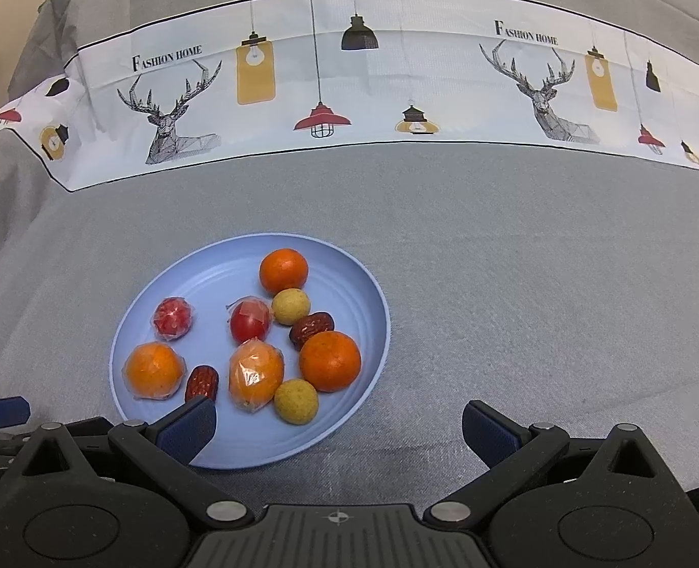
Estimate the camera's range to the light blue plate located at (343, 272). Use centimeters. No need to be exact.
=> 29 centimetres.
Check whether the grey cloth located at (546, 302) lies at a greater depth than the spot at (219, 201). True or false?
=> False.
Estimate the distance between the camera and the spot at (348, 34). Use centimeters. No need to be exact.
=> 52 centimetres.
Please compute the straight-line distance between the grey cloth located at (546, 302) and the light blue plate located at (343, 272). Use centimeters. No need to be exact.
=> 17 centimetres.
Is the spot at (294, 358) more than 20 centimetres from where the picture was taken? True or false?
=> True.
So which is further, the spot at (213, 60) or the spot at (614, 259)?
=> The spot at (213, 60).
which is deeper the spot at (621, 64) or the spot at (521, 461)
=> The spot at (621, 64).
